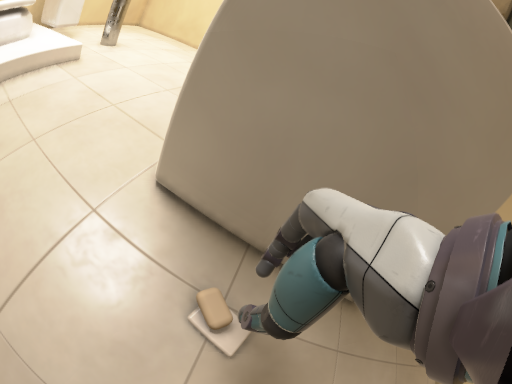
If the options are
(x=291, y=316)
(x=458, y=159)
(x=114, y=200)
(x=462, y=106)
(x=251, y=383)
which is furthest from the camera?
(x=114, y=200)

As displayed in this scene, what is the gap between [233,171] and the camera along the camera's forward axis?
35.4 centimetres

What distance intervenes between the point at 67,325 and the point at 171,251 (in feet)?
0.776

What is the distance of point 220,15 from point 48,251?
459 mm

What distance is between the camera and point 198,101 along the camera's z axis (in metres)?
0.301

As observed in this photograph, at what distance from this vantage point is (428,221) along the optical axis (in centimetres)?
28.7

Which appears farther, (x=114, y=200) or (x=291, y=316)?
(x=114, y=200)

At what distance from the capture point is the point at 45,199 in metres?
0.250

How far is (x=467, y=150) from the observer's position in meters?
0.201

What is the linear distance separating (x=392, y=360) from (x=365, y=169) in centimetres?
61.0

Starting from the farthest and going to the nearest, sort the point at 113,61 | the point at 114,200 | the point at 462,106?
the point at 113,61 > the point at 114,200 > the point at 462,106

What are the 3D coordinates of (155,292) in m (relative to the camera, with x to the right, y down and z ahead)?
(-0.165, 0.165, 0.284)

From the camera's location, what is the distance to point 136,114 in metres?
0.556

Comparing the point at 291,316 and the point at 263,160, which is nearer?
the point at 291,316

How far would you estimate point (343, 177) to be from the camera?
0.301 meters

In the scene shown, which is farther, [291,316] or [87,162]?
[87,162]

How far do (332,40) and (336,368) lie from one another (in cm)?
60.5

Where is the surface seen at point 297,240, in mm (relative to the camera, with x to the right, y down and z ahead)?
(39, 46, 188)

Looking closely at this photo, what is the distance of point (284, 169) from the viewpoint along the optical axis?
324mm

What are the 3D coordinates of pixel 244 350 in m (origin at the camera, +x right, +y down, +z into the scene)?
(-0.020, 0.274, 0.283)

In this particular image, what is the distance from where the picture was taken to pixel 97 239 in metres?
0.281

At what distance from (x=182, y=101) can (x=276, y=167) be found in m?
0.193

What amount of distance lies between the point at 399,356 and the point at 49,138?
46.94 inches
